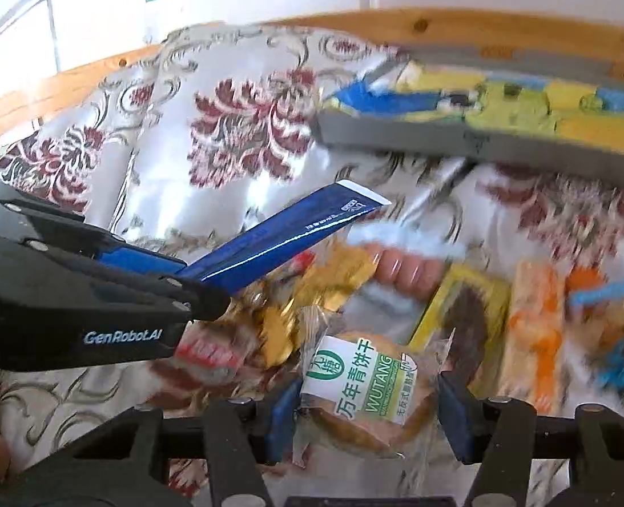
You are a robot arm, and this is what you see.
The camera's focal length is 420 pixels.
Distance from camera to the blue packet seen at (296, 234): does it exceed 0.4 m? Yes or no? no
Which object lies further away from the lens, the yellow-green cake packet seen at (468, 319) or the orange packet seen at (536, 332)? The yellow-green cake packet is further away.
Q: distance between the orange packet seen at (536, 332) and the gold wrapper seen at (280, 319) in meters? It comes to 0.172 m.
Quick one: depth of the round biscuit packet seen at (365, 393) in meters? It's roughly 0.127 m from the lens.
Straight-line distance, the surface at (38, 157) to the surface at (429, 7) in meters? That's roughly 0.552 m.
Let me know the depth of the grey tray seen at (479, 151). [meters] It's about 0.349 m away.
Looking at this photo, is the gold wrapper seen at (280, 319) farther from the camera than the surface at (388, 381)? Yes or no? yes
Report the depth value at the surface at (464, 50). [meters] About 0.528 m.
